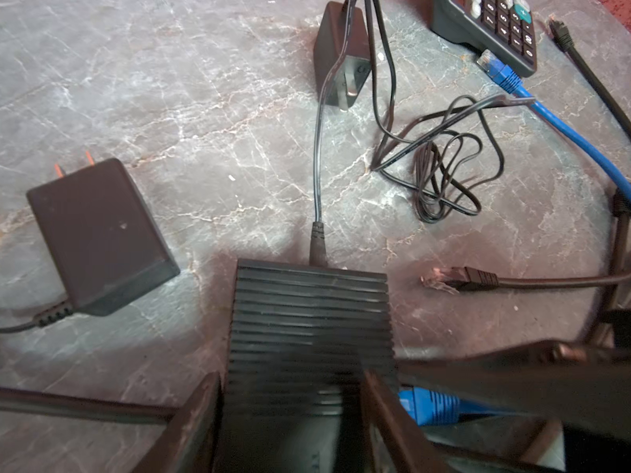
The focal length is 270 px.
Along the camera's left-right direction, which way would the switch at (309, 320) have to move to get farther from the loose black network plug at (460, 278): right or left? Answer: left
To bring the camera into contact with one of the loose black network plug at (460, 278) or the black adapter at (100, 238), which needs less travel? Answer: the black adapter
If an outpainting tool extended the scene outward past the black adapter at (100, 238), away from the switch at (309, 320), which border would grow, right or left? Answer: left
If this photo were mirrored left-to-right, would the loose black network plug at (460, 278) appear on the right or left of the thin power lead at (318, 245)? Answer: left
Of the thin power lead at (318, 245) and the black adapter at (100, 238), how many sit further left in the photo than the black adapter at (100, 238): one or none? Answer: none
